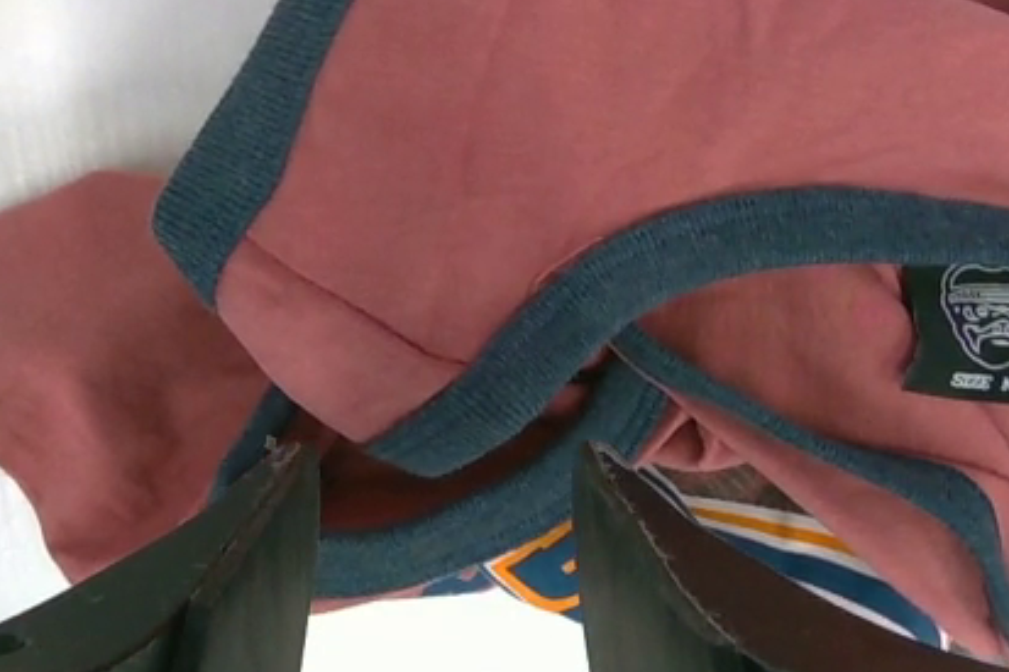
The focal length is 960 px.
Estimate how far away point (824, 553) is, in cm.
22.3
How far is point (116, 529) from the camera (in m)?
0.202
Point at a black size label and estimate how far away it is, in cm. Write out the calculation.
Location: (995, 323)
Edges: (980, 398), (991, 267)
Size in the image = sqrt((991 - 980)^2 + (398 - 267)^2) = 131 px
Physical size ≈ 2.8 cm
Depth = focal length * physical size / size in the image = 960 * 2.8 / 131 = 20.5 cm
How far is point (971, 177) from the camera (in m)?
0.192
